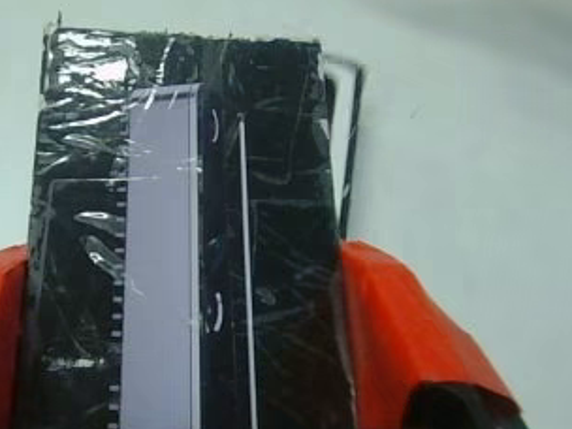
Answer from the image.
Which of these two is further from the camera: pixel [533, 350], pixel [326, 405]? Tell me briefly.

Pixel [533, 350], by depth.

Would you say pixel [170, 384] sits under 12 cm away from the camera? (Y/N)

Y

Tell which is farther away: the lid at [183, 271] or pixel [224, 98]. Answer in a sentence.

My answer is pixel [224, 98].

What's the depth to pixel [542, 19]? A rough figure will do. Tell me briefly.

Somewhere near 38 cm.

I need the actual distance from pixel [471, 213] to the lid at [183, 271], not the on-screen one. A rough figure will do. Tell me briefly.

approx 18 cm

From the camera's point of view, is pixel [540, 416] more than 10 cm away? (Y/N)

Y

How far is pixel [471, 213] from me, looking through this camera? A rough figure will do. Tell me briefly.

Close to 26 cm.

